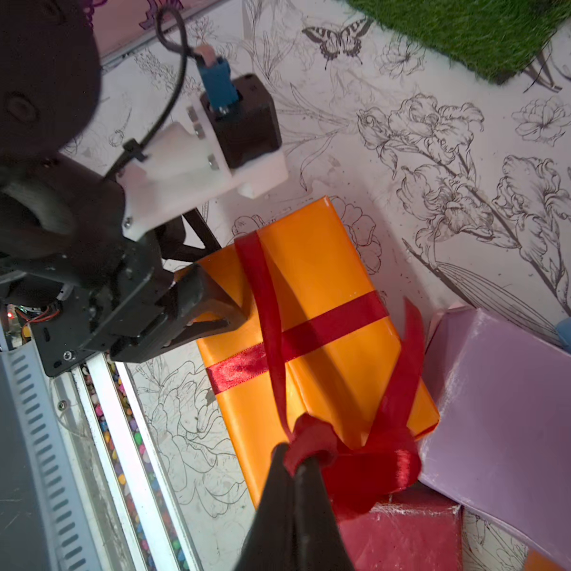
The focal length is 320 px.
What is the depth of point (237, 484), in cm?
32.1
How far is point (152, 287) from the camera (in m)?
0.155
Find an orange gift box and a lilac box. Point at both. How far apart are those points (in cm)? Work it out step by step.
Orange gift box: pixel (317, 257), depth ≈ 24.6 cm
Lilac box: pixel (526, 415), depth ≈ 24.0 cm
Offset in the image plane ≈ 19.1 cm
Depth offset = 24.6 − 24.0 = 0.6 cm
Total distance = √(offset in the image plane² + depth offset²) = √(19.1² + 0.6²) = 19.1 cm
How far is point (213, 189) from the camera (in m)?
0.162
